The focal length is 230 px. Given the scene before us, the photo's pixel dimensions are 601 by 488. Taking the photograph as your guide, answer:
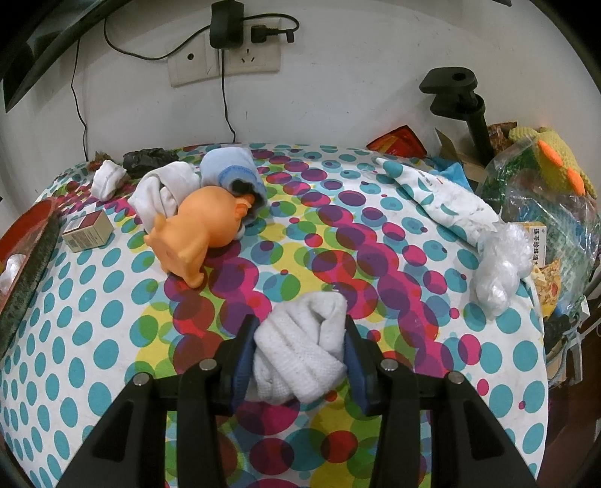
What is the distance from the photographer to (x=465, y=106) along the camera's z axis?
0.592 ft

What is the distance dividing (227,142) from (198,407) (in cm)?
36.5

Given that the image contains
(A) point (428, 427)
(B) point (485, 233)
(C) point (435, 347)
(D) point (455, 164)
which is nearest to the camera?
(A) point (428, 427)

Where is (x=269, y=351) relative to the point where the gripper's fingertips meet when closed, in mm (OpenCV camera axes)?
(-13, 3, -36)

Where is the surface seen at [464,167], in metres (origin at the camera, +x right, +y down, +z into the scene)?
(0.232, -0.127, 0.239)

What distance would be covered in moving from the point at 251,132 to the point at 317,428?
363mm

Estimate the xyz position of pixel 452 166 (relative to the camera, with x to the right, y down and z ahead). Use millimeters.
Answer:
(208, -124, 239)

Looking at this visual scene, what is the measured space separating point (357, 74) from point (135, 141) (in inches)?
15.51

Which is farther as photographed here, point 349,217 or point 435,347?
point 349,217

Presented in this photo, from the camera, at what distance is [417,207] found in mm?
216

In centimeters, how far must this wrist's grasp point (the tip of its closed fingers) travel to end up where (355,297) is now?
4.2

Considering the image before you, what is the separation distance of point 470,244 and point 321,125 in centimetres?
25.3

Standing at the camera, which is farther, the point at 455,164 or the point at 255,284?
the point at 455,164

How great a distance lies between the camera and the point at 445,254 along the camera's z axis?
0.172 meters

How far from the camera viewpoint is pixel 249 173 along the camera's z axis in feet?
0.538

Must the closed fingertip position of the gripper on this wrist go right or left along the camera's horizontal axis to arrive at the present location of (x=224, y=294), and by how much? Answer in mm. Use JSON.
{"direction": "left", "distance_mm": 49}

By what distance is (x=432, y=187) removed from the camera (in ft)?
0.679

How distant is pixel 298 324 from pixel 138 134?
1.433 feet

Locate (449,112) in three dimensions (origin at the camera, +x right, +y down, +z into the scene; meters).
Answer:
(0.195, -0.187, 0.201)

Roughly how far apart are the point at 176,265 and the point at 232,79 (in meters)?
0.279

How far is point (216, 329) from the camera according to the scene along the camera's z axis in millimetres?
131

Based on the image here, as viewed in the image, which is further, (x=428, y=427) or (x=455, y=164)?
(x=455, y=164)

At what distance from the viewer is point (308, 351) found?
91 mm

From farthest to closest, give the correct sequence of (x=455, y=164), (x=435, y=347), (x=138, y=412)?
(x=455, y=164) > (x=435, y=347) > (x=138, y=412)

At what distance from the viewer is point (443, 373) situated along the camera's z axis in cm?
10.7

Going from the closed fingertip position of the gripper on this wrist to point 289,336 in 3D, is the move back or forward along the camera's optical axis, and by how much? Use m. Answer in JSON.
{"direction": "back", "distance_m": 0.033}

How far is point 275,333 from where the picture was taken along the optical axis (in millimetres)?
99
